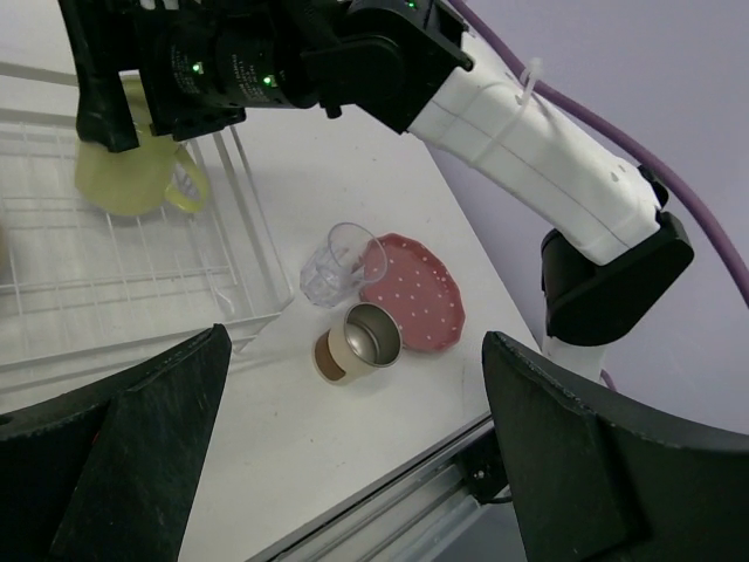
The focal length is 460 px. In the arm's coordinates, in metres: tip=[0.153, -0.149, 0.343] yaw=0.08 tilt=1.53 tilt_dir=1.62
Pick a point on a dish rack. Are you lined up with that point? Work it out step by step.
Dish rack: pixel (102, 289)
Going straight down, the gripper lands at: (121, 504)
Gap right in the picture ~ -0.076 m
Gap up in the picture ~ 0.182 m
Picture right, in the arm's axes = (cos(yaw), sin(yaw)) = (cos(0.08), sin(0.08)) = (0.997, 0.080)
Picture up, in the arm's axes = (-sin(yaw), cos(yaw)) = (-0.080, 0.997)
Move = gap right * picture right + gap up * picture up = -0.076 * (0.997, 0.080) + 0.182 * (-0.080, 0.997) = (-0.090, 0.175) m
Target = tip + move = (0.153, -0.149) + (-0.090, 0.175) = (0.063, 0.026) m
Distance to move = sqrt((-0.090)**2 + 0.175**2) = 0.197 m
Lined up (within 0.02 m)? 0.197 >= 0.02, so no
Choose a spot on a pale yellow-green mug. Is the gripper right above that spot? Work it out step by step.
Pale yellow-green mug: pixel (129, 184)
Going straight down, the gripper lands at: (121, 504)
Gap right in the picture ~ -0.090 m
Gap up in the picture ~ 0.239 m
Picture right, in the arm's axes = (cos(yaw), sin(yaw)) = (cos(0.08), sin(0.08)) = (0.997, 0.080)
Picture up, in the arm's axes = (-sin(yaw), cos(yaw)) = (-0.080, 0.997)
Move = gap right * picture right + gap up * picture up = -0.090 * (0.997, 0.080) + 0.239 * (-0.080, 0.997) = (-0.109, 0.231) m
Target = tip + move = (0.153, -0.149) + (-0.109, 0.231) = (0.044, 0.082) m
Distance to move = sqrt((-0.109)**2 + 0.231**2) = 0.255 m
Lined up (within 0.02 m)? 0.255 >= 0.02, so no
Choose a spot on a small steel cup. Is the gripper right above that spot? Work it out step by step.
Small steel cup: pixel (370, 324)
Going straight down, the gripper lands at: (121, 504)
Gap right in the picture ~ 0.201 m
Gap up in the picture ~ 0.217 m
Picture right, in the arm's axes = (cos(yaw), sin(yaw)) = (cos(0.08), sin(0.08)) = (0.997, 0.080)
Picture up, in the arm's axes = (-sin(yaw), cos(yaw)) = (-0.080, 0.997)
Move = gap right * picture right + gap up * picture up = 0.201 * (0.997, 0.080) + 0.217 * (-0.080, 0.997) = (0.183, 0.232) m
Target = tip + move = (0.153, -0.149) + (0.183, 0.232) = (0.336, 0.083) m
Distance to move = sqrt(0.183**2 + 0.232**2) = 0.295 m
Lined up (within 0.02 m)? 0.295 >= 0.02, so no
